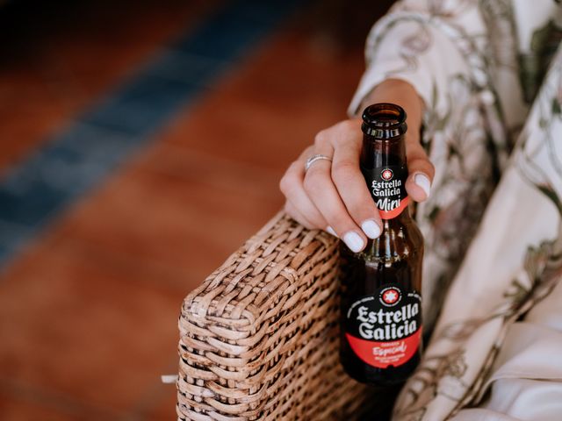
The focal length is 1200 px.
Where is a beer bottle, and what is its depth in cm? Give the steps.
Pixel: (382, 264)
Edges: (379, 385), (387, 103)
Span in pixels = sqrt((387 - 379)**2 + (385 - 103)**2) = 282 px
True span ~ 17.5 cm
Depth = focal length * true span / span in pixels = 1200 * 17.5 / 282 = 74.5 cm
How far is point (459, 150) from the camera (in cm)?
87.7
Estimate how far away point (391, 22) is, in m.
0.885
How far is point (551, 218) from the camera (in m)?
0.826
